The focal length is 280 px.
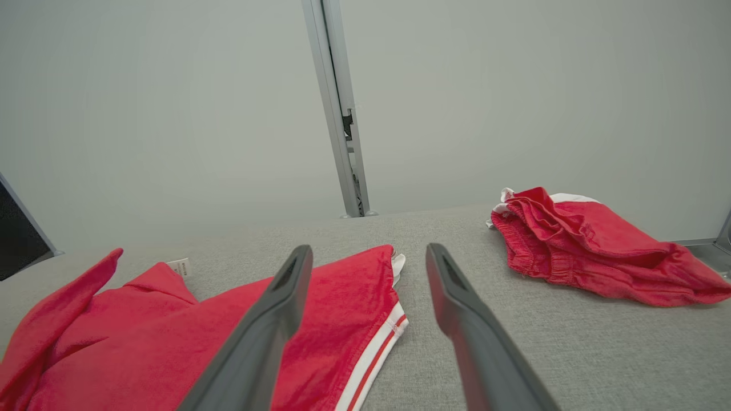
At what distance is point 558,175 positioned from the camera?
666 millimetres

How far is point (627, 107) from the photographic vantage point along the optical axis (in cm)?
59.0

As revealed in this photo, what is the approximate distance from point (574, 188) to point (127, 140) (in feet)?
3.63

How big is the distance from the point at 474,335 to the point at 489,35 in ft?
2.15

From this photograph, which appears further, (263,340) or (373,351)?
(373,351)

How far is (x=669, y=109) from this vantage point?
58.2 cm

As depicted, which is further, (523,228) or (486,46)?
(486,46)

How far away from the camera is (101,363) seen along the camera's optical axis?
0.627 feet

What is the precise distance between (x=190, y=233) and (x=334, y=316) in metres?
0.74

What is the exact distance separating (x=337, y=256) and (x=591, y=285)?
0.811ft

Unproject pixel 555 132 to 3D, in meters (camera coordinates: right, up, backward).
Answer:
(0.435, 0.163, -0.627)

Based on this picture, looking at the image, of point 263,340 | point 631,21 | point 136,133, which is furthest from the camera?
point 136,133

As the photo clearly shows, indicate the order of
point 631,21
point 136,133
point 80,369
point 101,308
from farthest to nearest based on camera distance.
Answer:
point 136,133 → point 631,21 → point 101,308 → point 80,369

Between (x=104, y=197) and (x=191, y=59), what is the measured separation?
18.56 inches

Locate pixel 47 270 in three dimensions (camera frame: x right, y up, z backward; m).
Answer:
(-0.541, -0.113, -0.455)

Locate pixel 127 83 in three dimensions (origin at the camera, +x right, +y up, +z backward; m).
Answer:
(-0.542, 0.280, -0.628)

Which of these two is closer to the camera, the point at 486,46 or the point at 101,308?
the point at 101,308

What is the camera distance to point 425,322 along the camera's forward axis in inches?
9.05

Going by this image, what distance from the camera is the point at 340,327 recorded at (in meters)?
0.21

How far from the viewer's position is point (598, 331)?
0.20 m

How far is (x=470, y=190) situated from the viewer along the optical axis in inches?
27.50

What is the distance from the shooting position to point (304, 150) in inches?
26.70

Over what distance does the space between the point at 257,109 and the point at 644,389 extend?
0.72 meters
